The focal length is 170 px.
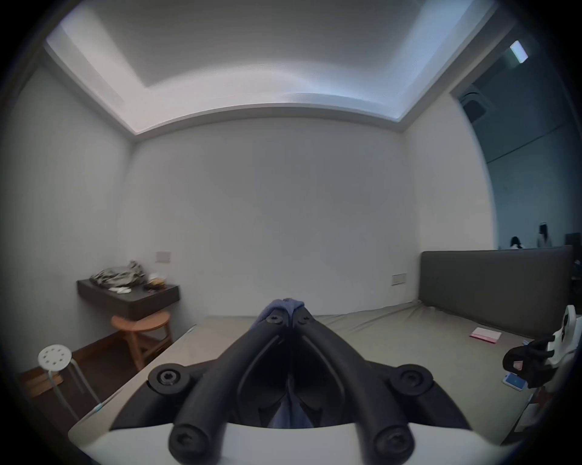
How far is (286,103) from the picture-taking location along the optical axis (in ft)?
4.314

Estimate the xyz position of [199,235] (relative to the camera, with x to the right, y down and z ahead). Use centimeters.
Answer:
(-77.7, 2.1, 133.0)

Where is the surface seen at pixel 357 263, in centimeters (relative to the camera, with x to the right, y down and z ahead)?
(56.3, 25.4, 137.5)

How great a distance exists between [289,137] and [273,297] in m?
1.417

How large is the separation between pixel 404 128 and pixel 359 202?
3.769 ft

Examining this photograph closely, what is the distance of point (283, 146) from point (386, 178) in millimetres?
1018

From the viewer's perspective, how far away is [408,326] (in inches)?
35.93

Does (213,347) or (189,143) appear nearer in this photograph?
(213,347)

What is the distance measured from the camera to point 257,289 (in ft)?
4.327

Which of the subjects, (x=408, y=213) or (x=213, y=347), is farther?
(x=408, y=213)

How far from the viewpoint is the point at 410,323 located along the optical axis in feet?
3.112

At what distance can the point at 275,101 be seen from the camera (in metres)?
1.366

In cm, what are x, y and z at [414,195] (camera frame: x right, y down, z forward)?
(127.3, -39.2, 146.1)

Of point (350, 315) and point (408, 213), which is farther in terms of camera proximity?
point (408, 213)

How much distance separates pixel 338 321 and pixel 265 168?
138.8 cm

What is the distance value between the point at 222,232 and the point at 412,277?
180.9 centimetres

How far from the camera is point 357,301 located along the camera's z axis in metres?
1.346

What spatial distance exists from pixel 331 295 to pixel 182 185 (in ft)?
5.428

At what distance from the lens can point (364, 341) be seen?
0.849 m

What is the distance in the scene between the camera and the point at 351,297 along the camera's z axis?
1346mm

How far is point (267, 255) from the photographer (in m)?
1.346
